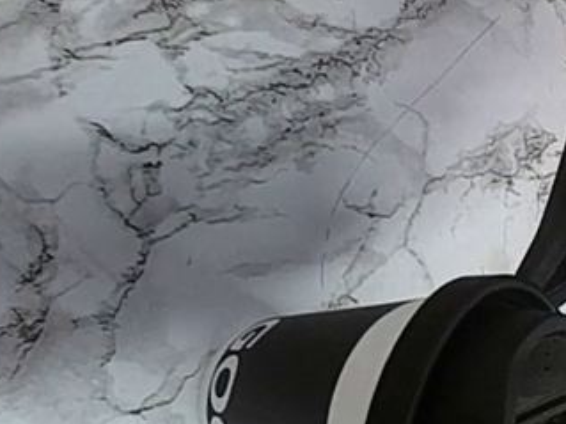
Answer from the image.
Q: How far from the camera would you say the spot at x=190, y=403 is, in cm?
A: about 20.6 cm
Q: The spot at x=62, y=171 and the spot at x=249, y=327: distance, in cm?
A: about 8.9 cm
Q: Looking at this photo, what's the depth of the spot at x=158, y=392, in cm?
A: about 20.0 cm
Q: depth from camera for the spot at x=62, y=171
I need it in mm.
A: about 193 mm
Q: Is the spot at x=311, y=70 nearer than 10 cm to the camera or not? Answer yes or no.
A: no
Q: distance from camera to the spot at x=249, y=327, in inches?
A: about 8.8 in
